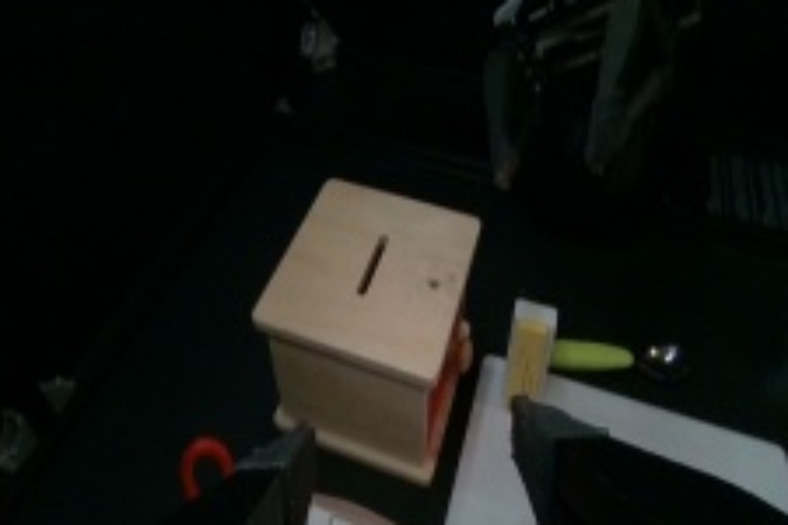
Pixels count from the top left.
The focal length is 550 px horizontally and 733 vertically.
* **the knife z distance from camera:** 50 cm
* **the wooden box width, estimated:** 15 cm
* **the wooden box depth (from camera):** 40 cm
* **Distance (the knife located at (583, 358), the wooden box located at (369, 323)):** 21 cm
